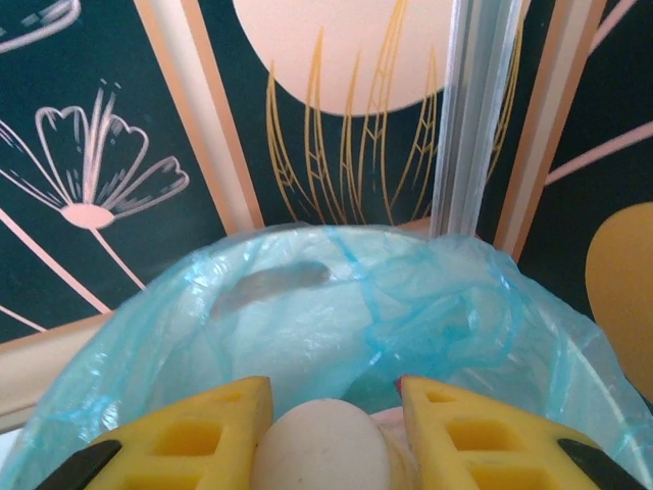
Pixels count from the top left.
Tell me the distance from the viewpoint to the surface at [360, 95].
15.0 inches
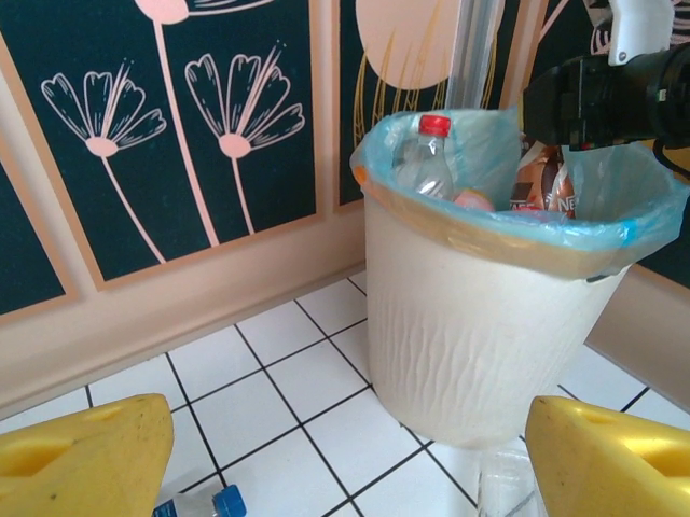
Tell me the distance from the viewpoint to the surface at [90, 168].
18.0 inches
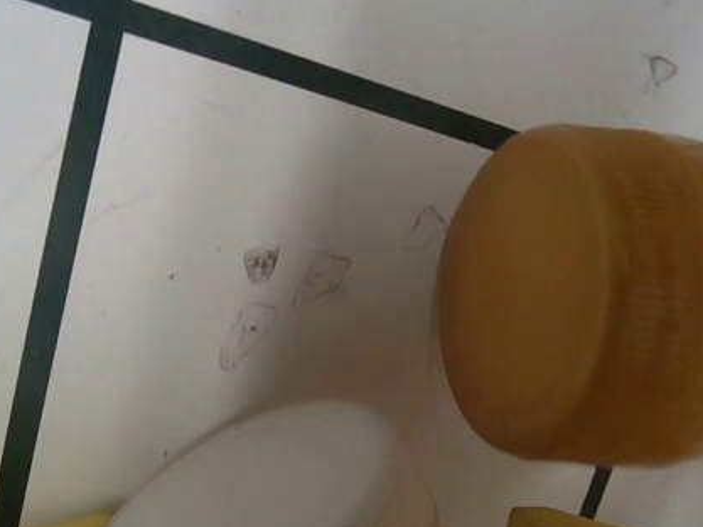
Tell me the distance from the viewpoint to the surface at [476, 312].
3.4 inches
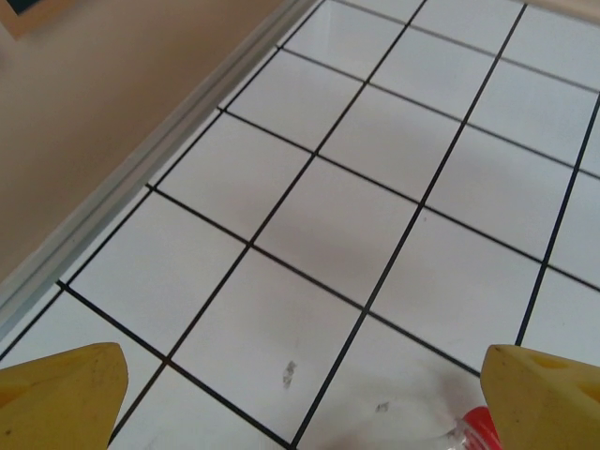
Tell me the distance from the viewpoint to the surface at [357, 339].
10.0 inches
